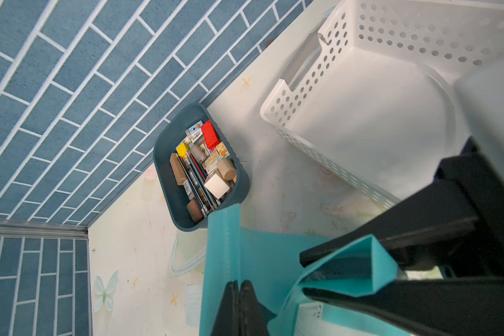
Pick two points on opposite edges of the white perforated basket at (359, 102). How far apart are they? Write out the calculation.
True size ~ 21.4 cm
Edges: (326, 20), (460, 112)
Size in the image = sqrt((460 - 326)**2 + (112 - 20)**2) = 163 px
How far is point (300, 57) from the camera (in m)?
0.306
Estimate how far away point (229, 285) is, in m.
0.085
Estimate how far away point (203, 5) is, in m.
0.368
